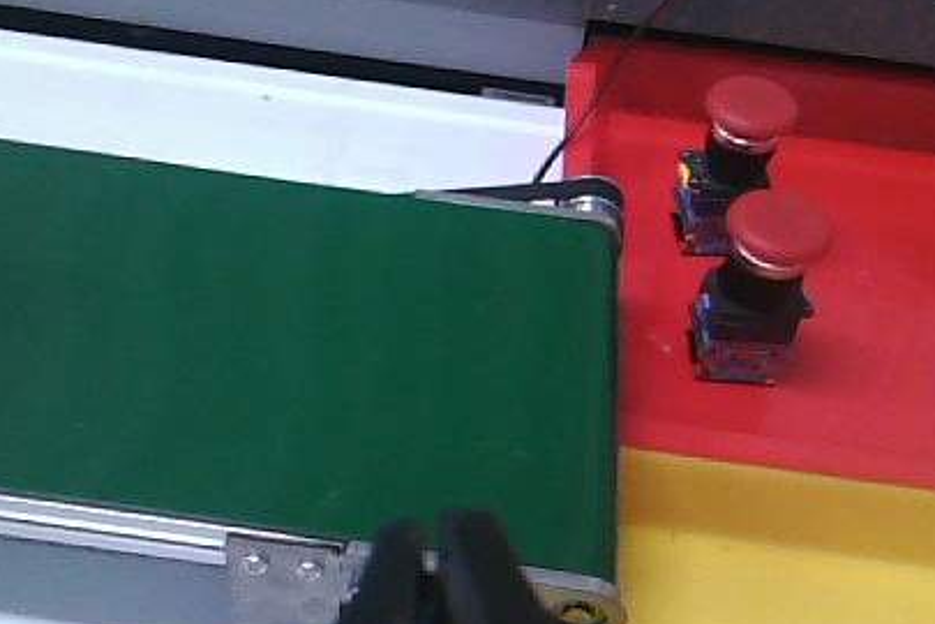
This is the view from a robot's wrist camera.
Could a parallel gripper set to 2 centimeters close around the round red button near (x=781, y=229)?
Answer:
no
How far away does the round red button near (x=781, y=229) sit from the point where this was shot? Measure in centimetres.
Answer:
I'd estimate 41.3 centimeters.
